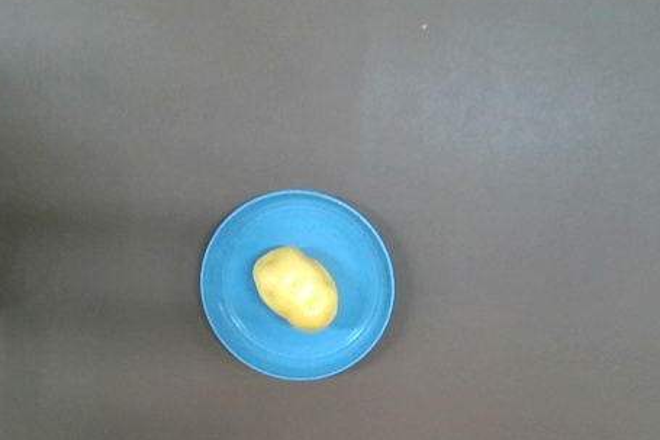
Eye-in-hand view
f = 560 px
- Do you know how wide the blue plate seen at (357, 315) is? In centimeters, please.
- Approximately 19.7 cm.
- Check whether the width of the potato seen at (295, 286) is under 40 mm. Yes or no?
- no
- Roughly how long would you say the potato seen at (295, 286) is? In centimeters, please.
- I'd say 9.1 cm.
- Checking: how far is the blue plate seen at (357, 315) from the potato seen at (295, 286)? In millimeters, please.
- Approximately 81 mm.
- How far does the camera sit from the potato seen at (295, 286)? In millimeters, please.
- Depth: 535 mm.
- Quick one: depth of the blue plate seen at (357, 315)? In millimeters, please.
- Maybe 582 mm.
